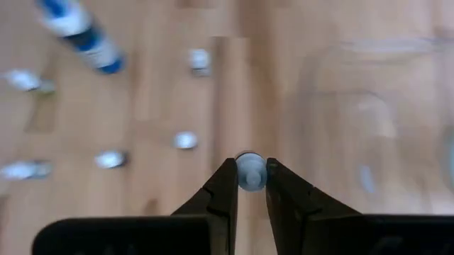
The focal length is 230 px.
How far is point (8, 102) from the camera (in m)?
0.266
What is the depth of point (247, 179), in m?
0.102
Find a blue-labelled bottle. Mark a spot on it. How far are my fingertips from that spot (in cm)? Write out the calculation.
Where the fingertips would meet: at (253, 167), depth ~ 10.9 cm
Blue-labelled bottle: at (68, 20), depth ~ 19.1 cm
Forward = object depth - fingertip depth = 19.1 - 10.9 = 8.2 cm
Right of the fingertips ~ -14.7 cm
Down from the fingertips ~ -10.9 cm
Distance = sqrt(forward**2 + right**2 + down**2) = sqrt(8.2**2 + (-14.7)**2 + (-10.9)**2) = 20.1 cm
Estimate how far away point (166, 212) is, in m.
0.260
